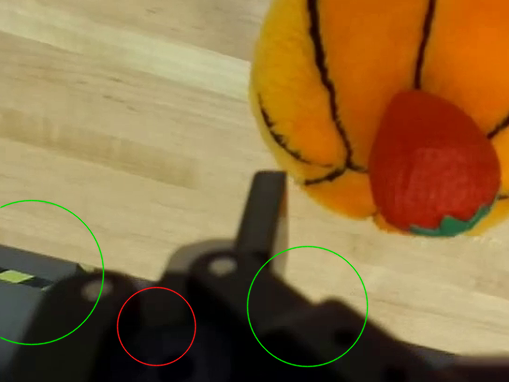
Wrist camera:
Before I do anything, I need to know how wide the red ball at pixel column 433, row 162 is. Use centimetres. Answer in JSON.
{"answer_cm": 4.2}
